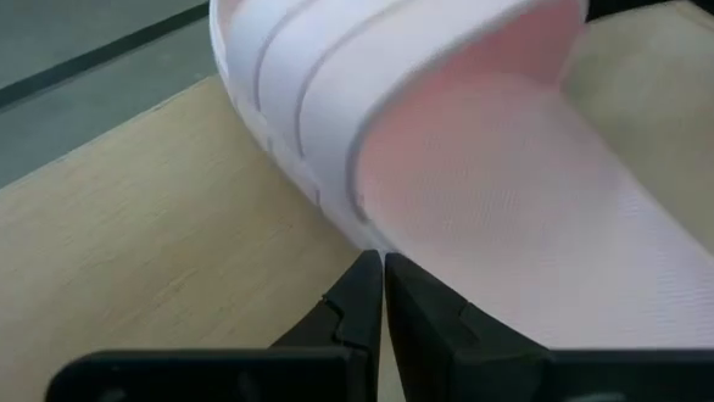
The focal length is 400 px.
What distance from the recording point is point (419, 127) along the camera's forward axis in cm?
17.7

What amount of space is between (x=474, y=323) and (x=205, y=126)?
0.459 feet

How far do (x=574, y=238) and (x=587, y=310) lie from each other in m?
0.031

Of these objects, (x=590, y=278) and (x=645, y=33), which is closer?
(x=590, y=278)

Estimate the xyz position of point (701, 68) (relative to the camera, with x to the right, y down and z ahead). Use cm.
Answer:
(20.1, -7.7, 23.3)

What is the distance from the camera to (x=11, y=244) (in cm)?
12.9

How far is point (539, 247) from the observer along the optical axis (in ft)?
0.558

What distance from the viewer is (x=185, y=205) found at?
0.483 ft

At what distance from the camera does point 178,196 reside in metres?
0.148

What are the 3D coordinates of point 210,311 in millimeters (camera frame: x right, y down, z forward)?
(-49, 37, 131)

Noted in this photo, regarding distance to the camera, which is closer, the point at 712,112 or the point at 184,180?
the point at 184,180

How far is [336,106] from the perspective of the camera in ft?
0.393

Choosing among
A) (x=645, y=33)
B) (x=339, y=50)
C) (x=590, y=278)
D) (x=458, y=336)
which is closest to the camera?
(x=458, y=336)

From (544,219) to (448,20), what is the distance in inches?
3.92

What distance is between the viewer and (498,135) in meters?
0.189

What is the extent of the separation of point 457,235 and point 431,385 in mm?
105

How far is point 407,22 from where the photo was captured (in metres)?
0.124

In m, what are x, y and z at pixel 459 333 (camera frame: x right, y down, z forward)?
(0.016, 0.021, 0.063)

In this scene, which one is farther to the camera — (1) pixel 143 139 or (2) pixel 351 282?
(1) pixel 143 139

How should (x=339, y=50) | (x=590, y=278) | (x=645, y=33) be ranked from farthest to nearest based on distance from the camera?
(x=645, y=33), (x=590, y=278), (x=339, y=50)

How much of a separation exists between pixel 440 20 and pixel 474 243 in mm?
88

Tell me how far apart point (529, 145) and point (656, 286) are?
0.082 m

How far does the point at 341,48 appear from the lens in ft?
0.400
